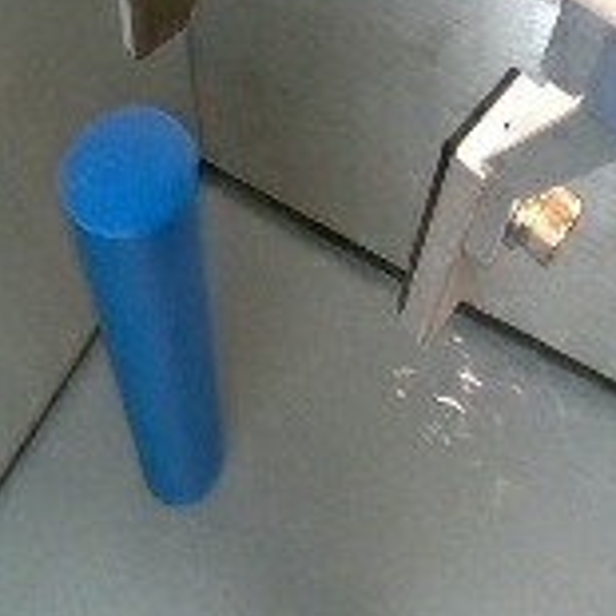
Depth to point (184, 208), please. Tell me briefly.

Its depth is about 17.7 cm.

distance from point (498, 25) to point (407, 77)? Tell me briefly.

The distance is about 4.8 cm.

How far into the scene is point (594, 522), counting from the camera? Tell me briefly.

About 30.2 cm from the camera.

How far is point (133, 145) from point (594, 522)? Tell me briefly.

They're about 24.4 cm apart.

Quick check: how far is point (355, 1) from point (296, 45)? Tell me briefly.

3.7 cm

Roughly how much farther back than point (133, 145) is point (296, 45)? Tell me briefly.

16.9 cm.

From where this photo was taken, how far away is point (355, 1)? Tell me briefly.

About 34.0 cm from the camera.

